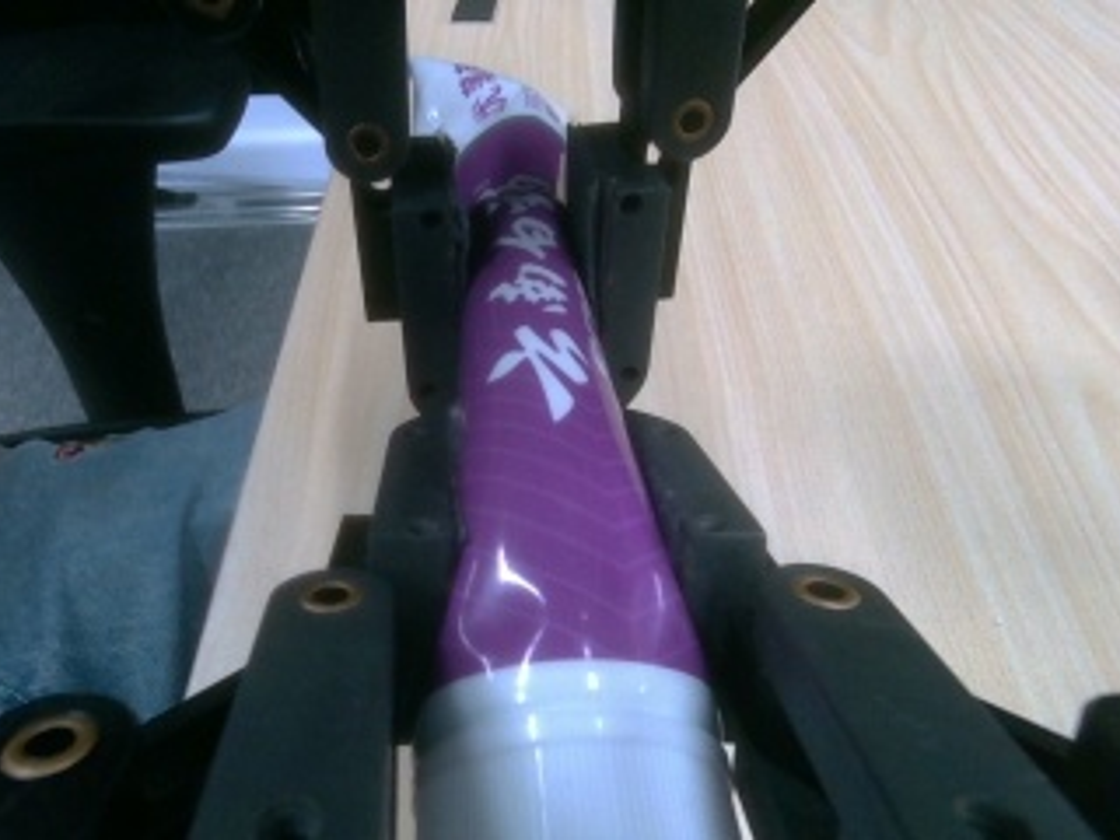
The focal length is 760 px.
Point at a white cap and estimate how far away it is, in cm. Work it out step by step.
Pixel: (568, 747)
Edges: (418, 750), (719, 750)
Apparent size = 719 - 418 = 301 px
True size ≈ 2.5 cm
Distance from the camera = focal length * true size / apparent size = 760 * 2.5 / 301 = 6.3 cm
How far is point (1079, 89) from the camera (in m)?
0.312
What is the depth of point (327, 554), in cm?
20.2
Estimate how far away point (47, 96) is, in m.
0.321
